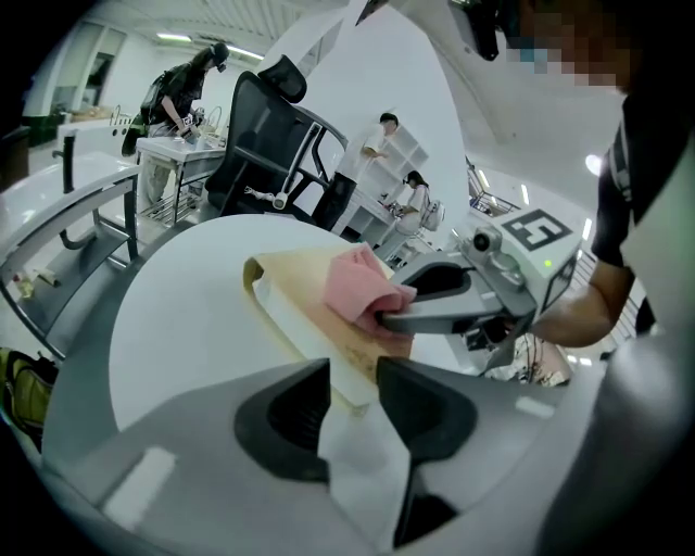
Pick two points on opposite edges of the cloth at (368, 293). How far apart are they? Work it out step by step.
Actual span ≈ 4.6 cm
Edge pixels: (347, 320), (384, 274)
Span in the image = sqrt((384 - 347)^2 + (320 - 274)^2) = 59 px
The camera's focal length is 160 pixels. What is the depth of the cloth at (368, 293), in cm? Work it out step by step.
Depth = focal length * actual span / span in the image = 160 * 4.6 / 59 = 12.5 cm
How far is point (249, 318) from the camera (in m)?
0.135
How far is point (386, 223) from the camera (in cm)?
248.3
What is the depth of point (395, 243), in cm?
238.0
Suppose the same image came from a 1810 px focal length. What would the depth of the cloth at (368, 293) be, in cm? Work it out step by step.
Depth = focal length * actual span / span in the image = 1810 * 4.6 / 59 = 141.1 cm
